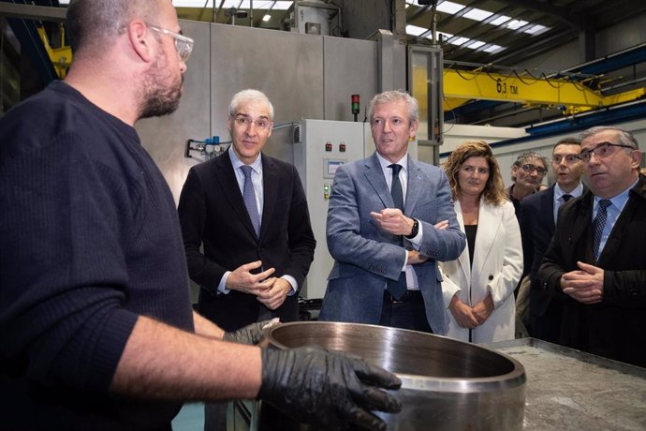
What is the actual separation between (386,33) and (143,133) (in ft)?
7.27

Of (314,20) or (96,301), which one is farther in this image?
(314,20)

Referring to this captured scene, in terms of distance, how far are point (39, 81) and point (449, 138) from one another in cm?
516

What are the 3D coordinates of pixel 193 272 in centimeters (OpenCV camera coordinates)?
(-46, 20, 184)

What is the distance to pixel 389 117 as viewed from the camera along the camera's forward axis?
6.20 ft

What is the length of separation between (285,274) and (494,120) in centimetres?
1125

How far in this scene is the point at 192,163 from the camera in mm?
3926

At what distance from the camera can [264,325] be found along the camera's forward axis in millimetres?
1179

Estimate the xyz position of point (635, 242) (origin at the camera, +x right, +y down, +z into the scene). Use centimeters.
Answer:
(116, 10, 191)

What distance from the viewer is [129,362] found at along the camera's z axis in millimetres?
649

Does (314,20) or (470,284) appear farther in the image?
(314,20)

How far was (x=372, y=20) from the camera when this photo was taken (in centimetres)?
477

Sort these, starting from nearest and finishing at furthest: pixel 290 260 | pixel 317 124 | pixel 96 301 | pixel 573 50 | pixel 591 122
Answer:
pixel 96 301 → pixel 290 260 → pixel 317 124 → pixel 591 122 → pixel 573 50

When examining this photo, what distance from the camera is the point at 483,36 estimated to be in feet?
32.7

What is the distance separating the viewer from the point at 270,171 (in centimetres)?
205

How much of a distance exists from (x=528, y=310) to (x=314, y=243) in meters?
1.47

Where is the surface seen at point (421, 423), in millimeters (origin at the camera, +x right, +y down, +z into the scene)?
(140, 294, 731)

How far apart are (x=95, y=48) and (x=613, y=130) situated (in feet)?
6.74

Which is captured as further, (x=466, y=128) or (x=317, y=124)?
(x=466, y=128)

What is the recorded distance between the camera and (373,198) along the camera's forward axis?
1.82 meters

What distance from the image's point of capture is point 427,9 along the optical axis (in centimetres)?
880

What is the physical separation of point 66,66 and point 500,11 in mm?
7350

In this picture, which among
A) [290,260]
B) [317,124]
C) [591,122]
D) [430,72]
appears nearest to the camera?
[290,260]
